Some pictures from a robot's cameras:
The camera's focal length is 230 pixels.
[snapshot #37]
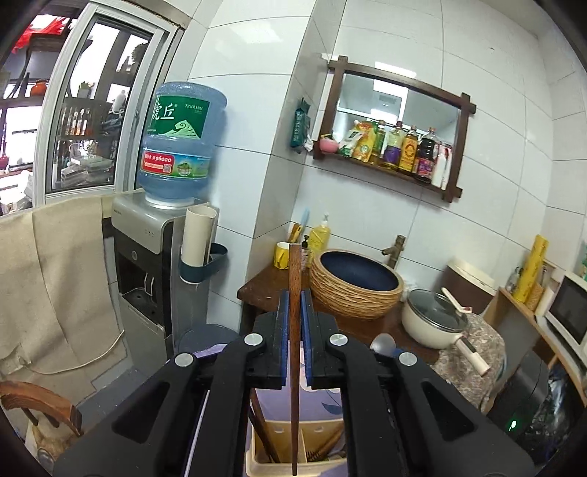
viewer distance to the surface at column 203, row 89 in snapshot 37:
529 millimeters.
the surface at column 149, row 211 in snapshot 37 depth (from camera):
582 millimeters.
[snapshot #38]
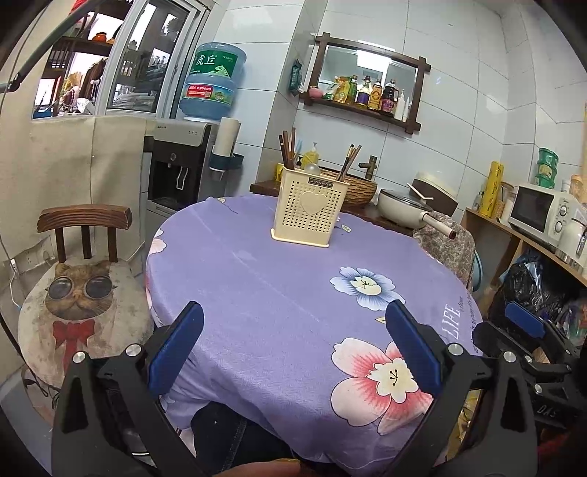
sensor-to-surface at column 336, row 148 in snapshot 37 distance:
937 millimeters.
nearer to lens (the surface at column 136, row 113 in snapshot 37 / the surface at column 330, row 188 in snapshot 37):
The surface at column 136, row 113 in snapshot 37.
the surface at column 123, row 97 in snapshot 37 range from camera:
553 millimeters.
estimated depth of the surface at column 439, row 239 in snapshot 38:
872 millimeters.
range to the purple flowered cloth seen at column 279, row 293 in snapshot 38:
315 millimeters.
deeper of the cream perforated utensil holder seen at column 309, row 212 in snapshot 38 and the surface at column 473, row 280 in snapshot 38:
The surface at column 473, row 280 in snapshot 38.
